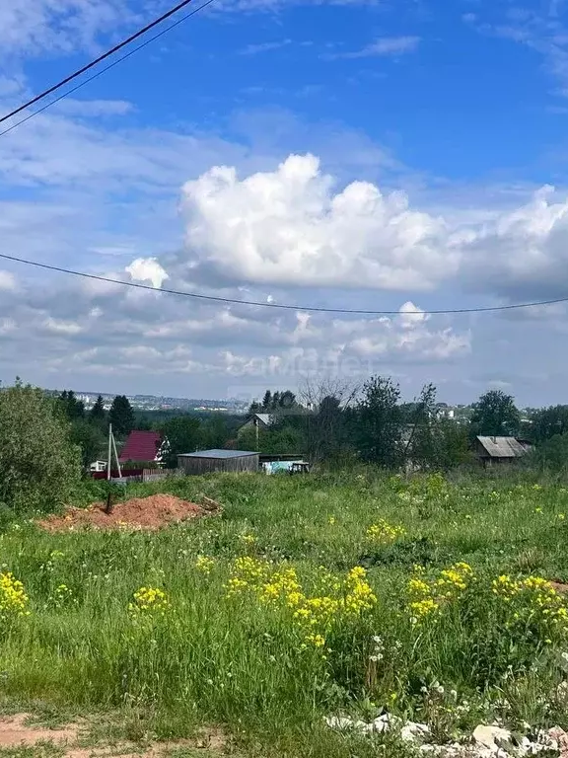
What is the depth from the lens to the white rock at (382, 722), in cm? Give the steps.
Opposite edges: (369, 728), (399, 719)
Actual span across the line of sight ~ 17.1 cm
Span in pixels = sqrt((399 - 369)**2 + (728 - 719)**2) = 31 px
Focal length ~ 870 px
Distance = focal length * actual span / span in pixels = 870 * 17.1 / 31 = 479.9 cm
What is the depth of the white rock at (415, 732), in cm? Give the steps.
Opposite edges: (400, 732), (430, 732)
Actual span across the line of sight ~ 16.2 cm
Span in pixels = 430 - 400 = 30 px
Distance = focal length * actual span / span in pixels = 870 * 16.2 / 30 = 469.8 cm
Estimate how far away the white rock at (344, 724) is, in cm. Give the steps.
Opposite edges: (325, 722), (368, 725)
Actual span across the line of sight ~ 23.7 cm
Span in pixels = sqrt((368 - 325)**2 + (725 - 722)**2) = 43 px
Distance = focal length * actual span / span in pixels = 870 * 23.7 / 43 = 479.5 cm
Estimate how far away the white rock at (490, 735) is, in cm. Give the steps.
Opposite edges: (472, 735), (512, 739)
Actual span across the line of sight ~ 22.0 cm
Span in pixels = sqrt((512 - 472)**2 + (739 - 735)**2) = 40 px
Distance = focal length * actual span / span in pixels = 870 * 22.0 / 40 = 478.5 cm
